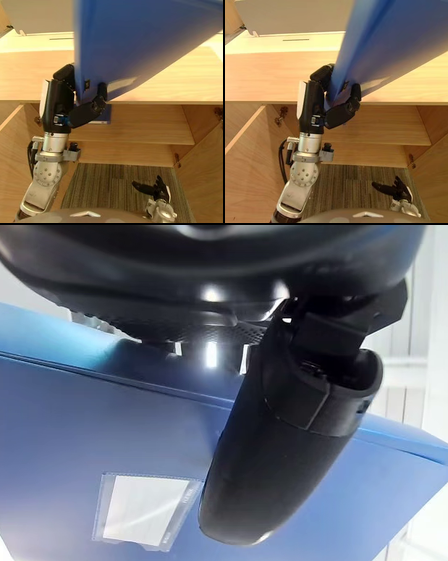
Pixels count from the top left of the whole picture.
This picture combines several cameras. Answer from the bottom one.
[request] the camera and the point at column 235, row 294 less than 7.4cm apart?
[reply] yes
[request] For this image, determine the depth of the point at column 2, row 422. Report lengths in cm.
[reply] 10.3cm
[request] How far is the point at column 394, row 477 from the point at column 100, row 446 in cm?
[reply] 18.0cm
[request] Please report the distance between the lens and the point at column 100, row 446. Report lengths in cm.
[reply] 10.9cm
